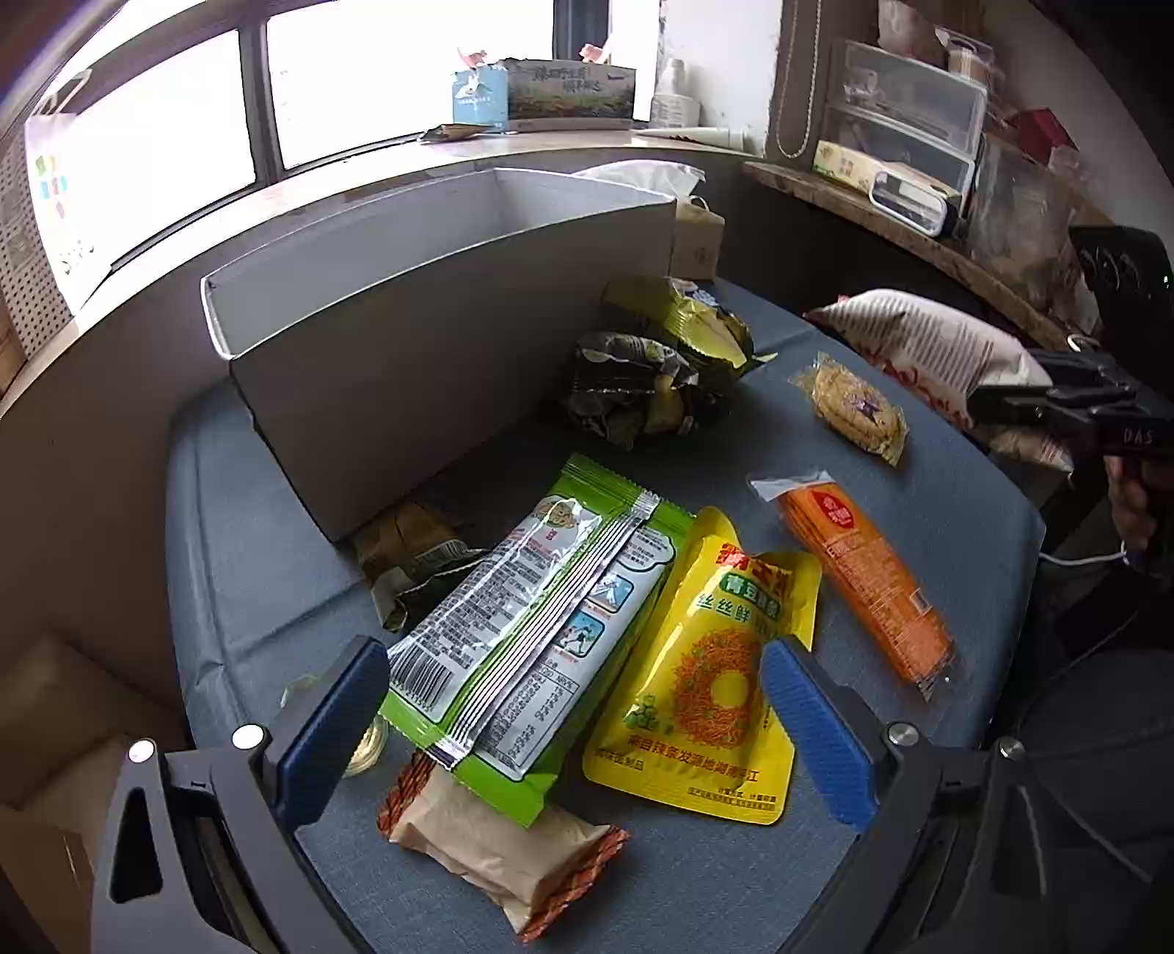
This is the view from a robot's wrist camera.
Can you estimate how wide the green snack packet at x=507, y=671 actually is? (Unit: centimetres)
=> It measures about 6.7 centimetres.
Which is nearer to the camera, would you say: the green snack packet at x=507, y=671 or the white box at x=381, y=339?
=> The green snack packet is nearer.
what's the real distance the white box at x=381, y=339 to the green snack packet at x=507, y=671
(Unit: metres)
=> Estimated: 0.145 metres.
